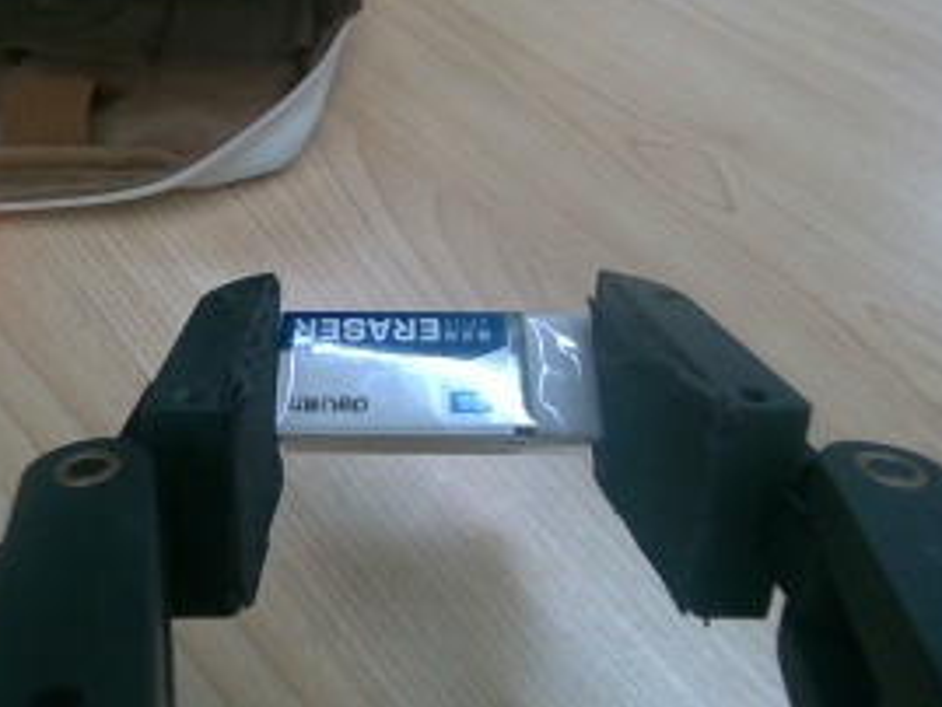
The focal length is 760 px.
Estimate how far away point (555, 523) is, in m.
0.15
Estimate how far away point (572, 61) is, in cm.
22.0
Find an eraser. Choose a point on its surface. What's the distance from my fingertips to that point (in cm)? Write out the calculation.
Where the fingertips would meet: pixel (430, 333), depth ≈ 11.2 cm
Eraser: pixel (425, 379), depth ≈ 8.8 cm
Ahead = object depth - fingertip depth = 8.8 - 11.2 = -2.4 cm
Right of the fingertips ≈ -0.2 cm
Down from the fingertips ≈ 0.4 cm
Straight-line distance = √(ahead² + right² + down²) = √((-2.4)² + (-0.2)² + 0.4²) = 2.4 cm
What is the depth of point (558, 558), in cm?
15.2
